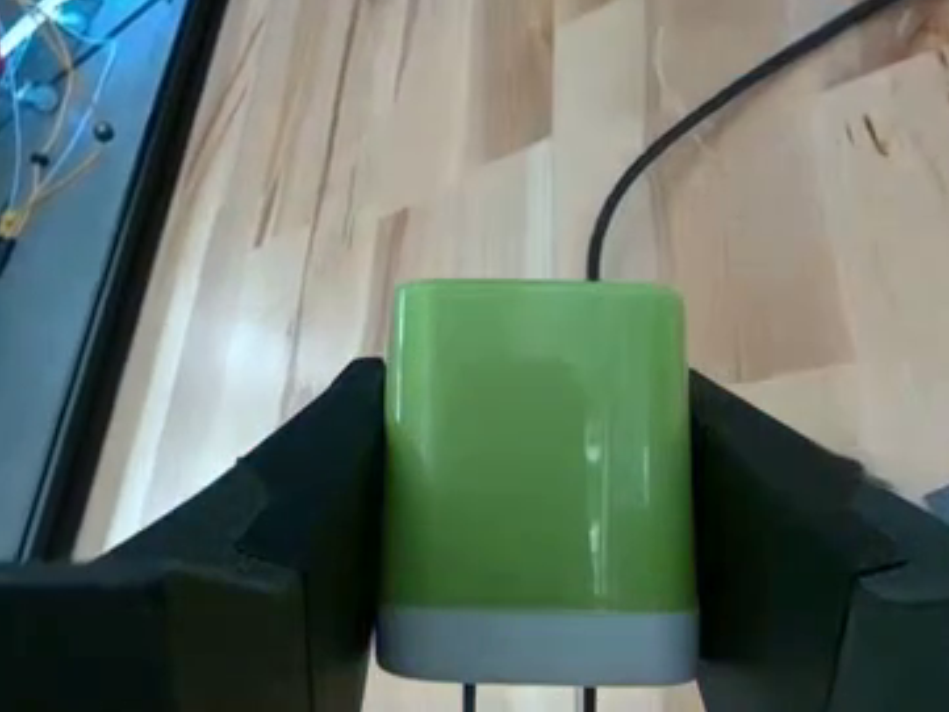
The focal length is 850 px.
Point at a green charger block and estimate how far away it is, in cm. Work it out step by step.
Pixel: (537, 492)
Opposite edges: (387, 483), (690, 483)
Size in pixels = 690 - 387 = 303 px
Real size ≈ 2.9 cm
Depth = focal length · real size / size in pixels = 850 · 2.9 / 303 = 8.1 cm
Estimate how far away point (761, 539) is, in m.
0.072
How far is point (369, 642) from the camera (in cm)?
8.3
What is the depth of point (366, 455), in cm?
7.8
